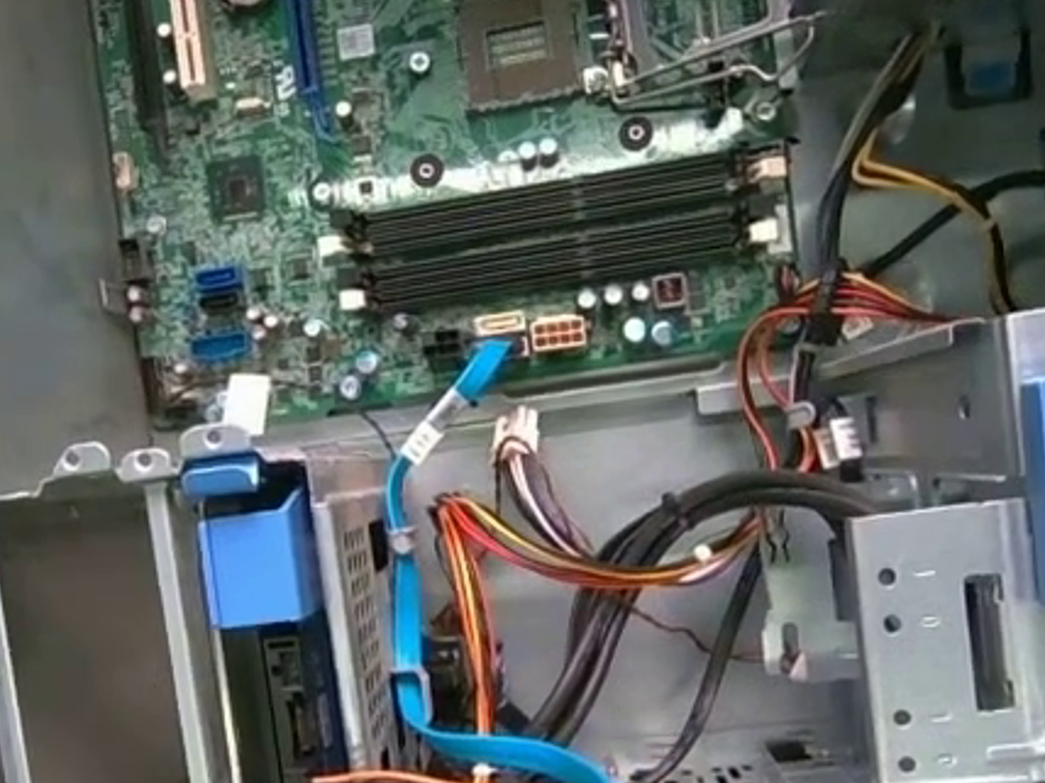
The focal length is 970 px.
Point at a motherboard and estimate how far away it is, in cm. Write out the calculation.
Position in the image: (404, 145)
Edge pixels: (113, 175), (787, 175)
Apparent span = 787 - 113 = 674 px
Physical span ~ 24.4 cm
Distance = focal length * physical span / apparent span = 970 * 24.4 / 674 = 35.1 cm
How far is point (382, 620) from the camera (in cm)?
29.1
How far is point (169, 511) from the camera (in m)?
0.23
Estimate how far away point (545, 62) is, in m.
0.34
